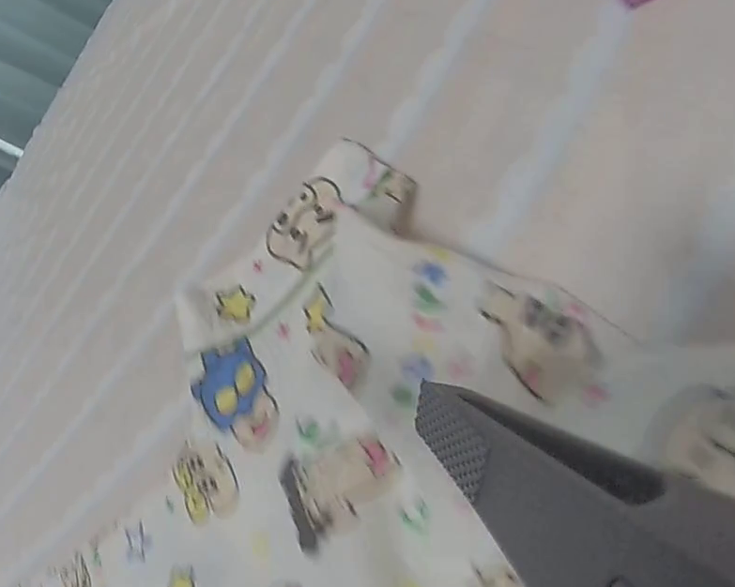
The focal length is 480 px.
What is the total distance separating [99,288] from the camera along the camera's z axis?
1.364ft

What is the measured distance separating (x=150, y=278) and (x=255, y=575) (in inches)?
9.34

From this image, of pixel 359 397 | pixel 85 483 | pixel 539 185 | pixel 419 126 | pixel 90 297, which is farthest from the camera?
pixel 90 297

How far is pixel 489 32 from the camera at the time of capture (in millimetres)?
230

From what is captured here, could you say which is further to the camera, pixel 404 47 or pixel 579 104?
pixel 404 47

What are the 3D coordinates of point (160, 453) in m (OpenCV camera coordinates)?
(-0.122, 0.107, 0.292)

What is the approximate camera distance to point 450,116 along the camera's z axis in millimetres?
235

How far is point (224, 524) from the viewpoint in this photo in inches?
9.45

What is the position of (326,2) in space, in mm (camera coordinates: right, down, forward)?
(-18, -211, 320)

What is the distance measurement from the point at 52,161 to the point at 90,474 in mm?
604

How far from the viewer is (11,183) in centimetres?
87.2

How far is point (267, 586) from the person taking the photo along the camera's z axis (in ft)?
0.708

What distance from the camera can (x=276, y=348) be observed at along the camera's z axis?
0.800 ft

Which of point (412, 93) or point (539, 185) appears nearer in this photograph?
point (539, 185)

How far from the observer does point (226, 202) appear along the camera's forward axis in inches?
12.99

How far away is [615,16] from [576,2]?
0.022 metres

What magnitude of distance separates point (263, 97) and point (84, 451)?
0.316 meters

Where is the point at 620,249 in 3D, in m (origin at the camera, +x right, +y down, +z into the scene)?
(0.091, -0.011, 0.178)

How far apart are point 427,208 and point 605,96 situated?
0.090 meters

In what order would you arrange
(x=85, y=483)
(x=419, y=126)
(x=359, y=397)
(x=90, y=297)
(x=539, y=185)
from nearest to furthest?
(x=359, y=397)
(x=539, y=185)
(x=419, y=126)
(x=85, y=483)
(x=90, y=297)

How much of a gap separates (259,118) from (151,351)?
18.9 cm

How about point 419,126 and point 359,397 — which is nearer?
point 359,397

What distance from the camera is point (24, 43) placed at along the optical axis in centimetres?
96.9
